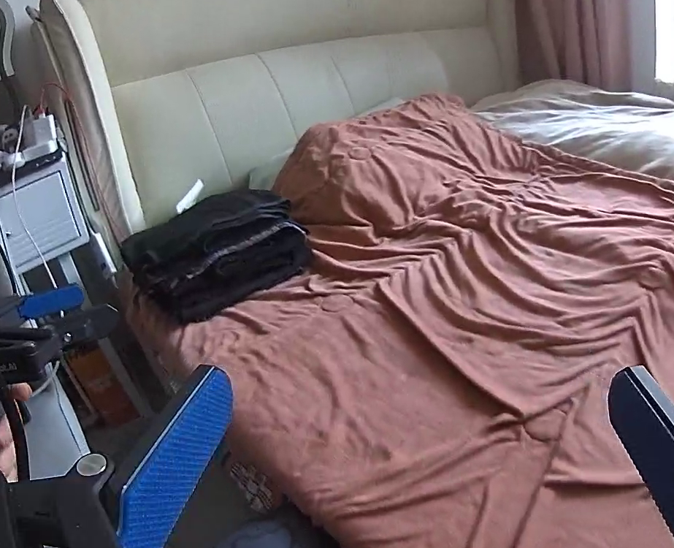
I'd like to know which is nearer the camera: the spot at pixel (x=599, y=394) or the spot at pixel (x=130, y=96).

The spot at pixel (x=599, y=394).

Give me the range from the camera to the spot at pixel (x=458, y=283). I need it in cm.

68.7 centimetres.

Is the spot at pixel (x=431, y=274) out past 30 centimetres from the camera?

Yes.

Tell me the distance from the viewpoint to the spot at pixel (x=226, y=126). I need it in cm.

110.0 centimetres.

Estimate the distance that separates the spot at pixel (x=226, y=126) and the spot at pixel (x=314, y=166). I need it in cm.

29.8 centimetres.

